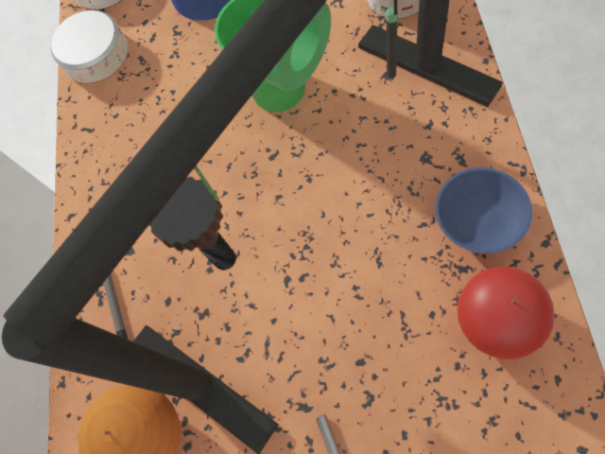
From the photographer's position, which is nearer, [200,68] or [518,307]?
[518,307]

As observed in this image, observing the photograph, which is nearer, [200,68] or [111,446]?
[111,446]

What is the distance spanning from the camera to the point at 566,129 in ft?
5.157

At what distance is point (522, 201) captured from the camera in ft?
1.719

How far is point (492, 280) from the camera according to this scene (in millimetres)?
455

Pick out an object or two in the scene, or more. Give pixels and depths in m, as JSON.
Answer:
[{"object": "can", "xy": [89, 46], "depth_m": 0.648}, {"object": "pen", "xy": [114, 307], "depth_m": 0.553}, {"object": "pencil", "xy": [391, 43], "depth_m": 0.490}, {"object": "bolt", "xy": [194, 224], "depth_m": 0.357}]

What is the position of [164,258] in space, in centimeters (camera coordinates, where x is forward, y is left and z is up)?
(57.5, 14.2, -3.3)

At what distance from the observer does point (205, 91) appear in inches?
11.44

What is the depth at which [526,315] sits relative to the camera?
43.7 centimetres

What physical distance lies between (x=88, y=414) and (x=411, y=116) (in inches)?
16.57

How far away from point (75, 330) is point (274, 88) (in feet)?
1.162

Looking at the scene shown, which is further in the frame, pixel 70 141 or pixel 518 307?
pixel 70 141

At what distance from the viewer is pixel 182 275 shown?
0.565 metres

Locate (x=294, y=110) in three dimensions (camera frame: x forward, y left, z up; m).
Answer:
(0.618, 0.009, 0.129)

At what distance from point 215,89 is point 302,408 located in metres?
0.319

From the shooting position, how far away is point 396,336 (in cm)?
51.3

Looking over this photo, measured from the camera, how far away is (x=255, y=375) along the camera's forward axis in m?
0.518

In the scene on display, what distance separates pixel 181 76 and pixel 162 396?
1.213ft
